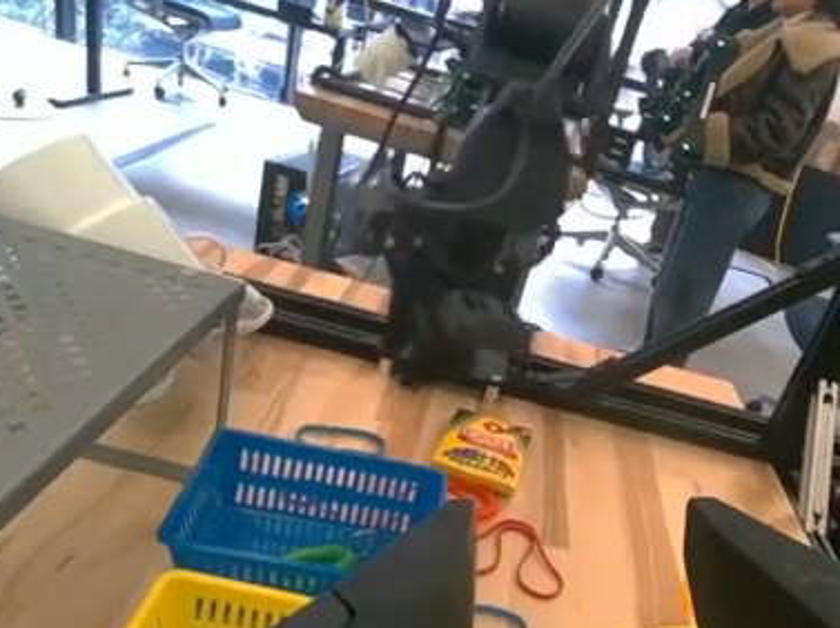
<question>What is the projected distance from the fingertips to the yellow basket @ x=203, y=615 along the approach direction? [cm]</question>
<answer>Around 20.8 centimetres to go.</answer>
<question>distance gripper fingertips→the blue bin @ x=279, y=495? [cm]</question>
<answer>About 41.4 centimetres.</answer>
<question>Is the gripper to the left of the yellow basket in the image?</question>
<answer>no</answer>
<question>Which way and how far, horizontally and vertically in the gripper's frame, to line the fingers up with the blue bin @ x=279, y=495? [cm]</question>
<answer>It's 17.5 centimetres left and 16.9 centimetres down.</answer>
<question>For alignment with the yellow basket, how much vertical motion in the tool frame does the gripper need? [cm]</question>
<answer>Just 17.1 centimetres down.</answer>
